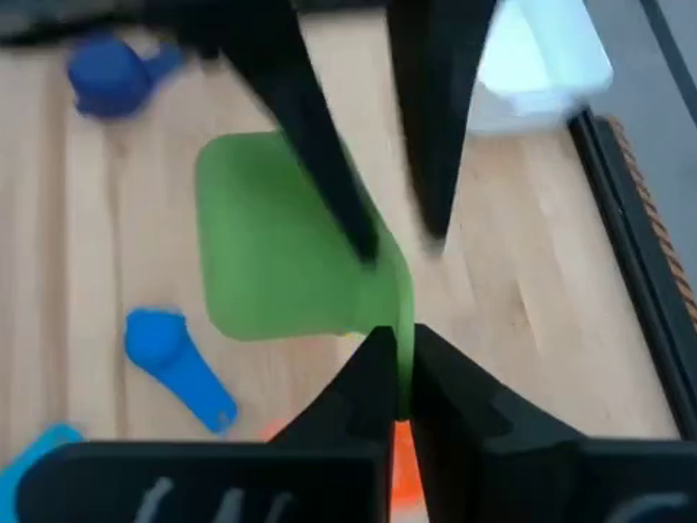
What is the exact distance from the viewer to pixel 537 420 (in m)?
0.06

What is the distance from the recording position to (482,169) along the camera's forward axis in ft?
1.64

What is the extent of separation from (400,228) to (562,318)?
181mm

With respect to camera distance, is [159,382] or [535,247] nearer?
[159,382]

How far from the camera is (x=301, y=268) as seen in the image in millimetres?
148

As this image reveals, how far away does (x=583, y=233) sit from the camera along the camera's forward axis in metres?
0.49

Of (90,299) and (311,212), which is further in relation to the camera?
(90,299)

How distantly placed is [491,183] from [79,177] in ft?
1.36

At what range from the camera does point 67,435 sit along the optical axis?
0.37m

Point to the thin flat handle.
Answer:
(375, 314)

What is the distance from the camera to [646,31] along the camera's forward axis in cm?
171.8

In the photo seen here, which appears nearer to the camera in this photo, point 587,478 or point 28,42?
point 587,478

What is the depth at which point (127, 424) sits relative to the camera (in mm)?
393

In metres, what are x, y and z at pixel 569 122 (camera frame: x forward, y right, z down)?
(0.524, 0.247, -0.155)

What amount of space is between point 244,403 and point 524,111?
388mm

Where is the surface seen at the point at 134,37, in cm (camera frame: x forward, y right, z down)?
(50.9, -23.3, -24.4)

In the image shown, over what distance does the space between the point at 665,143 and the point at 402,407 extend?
1.87 m

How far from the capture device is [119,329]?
0.42 m
